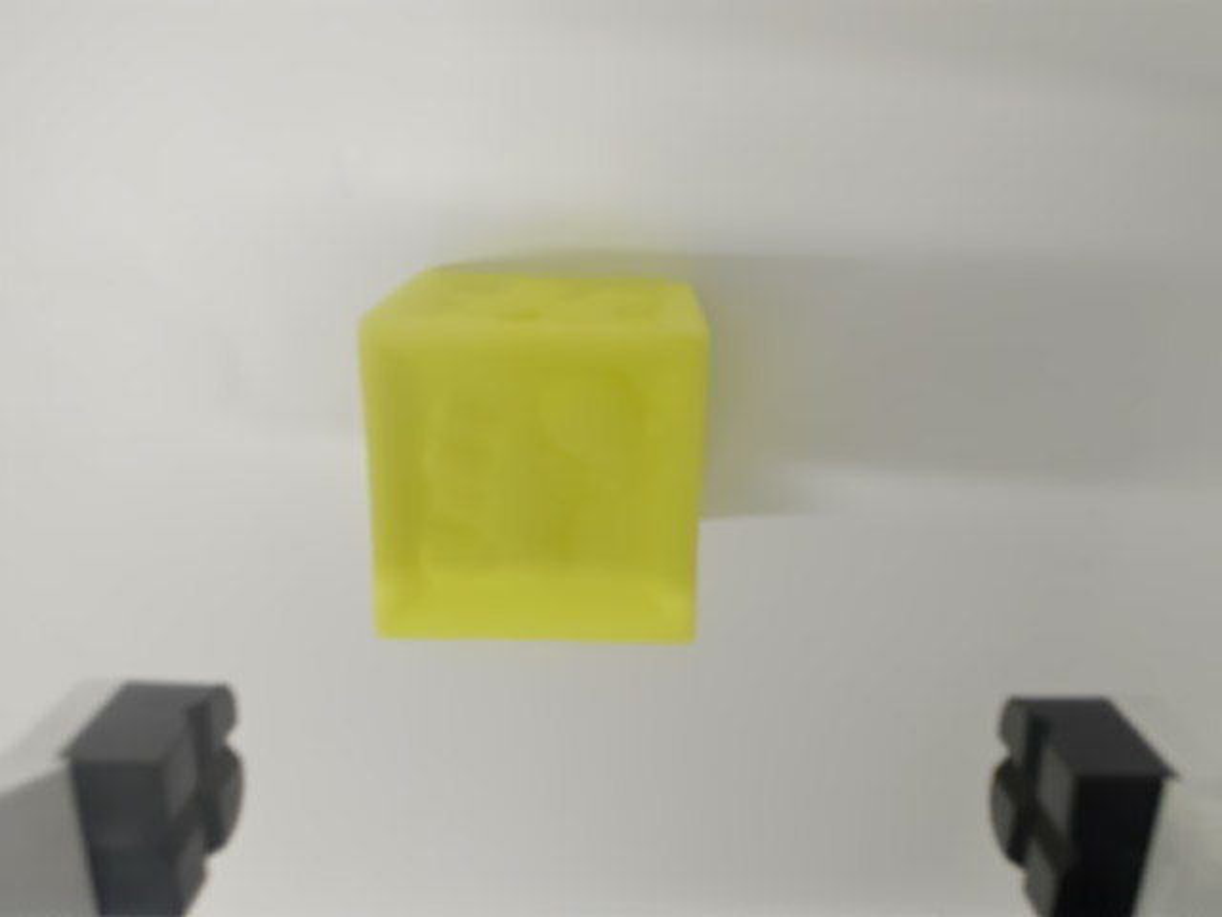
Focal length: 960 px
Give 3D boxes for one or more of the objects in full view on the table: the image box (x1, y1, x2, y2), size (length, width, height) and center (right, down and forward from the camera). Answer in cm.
- yellow cube: [361, 269, 708, 642]; [5.4, 5.1, 5.2]; [-1.1, -0.4, 17.5] cm

